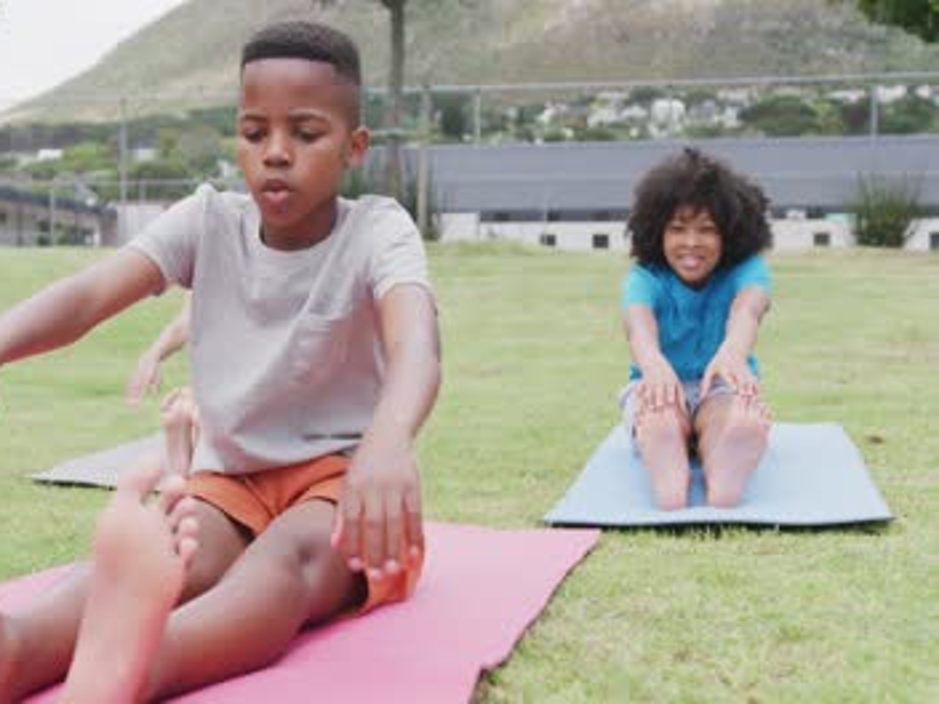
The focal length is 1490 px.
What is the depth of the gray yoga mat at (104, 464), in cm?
422.3
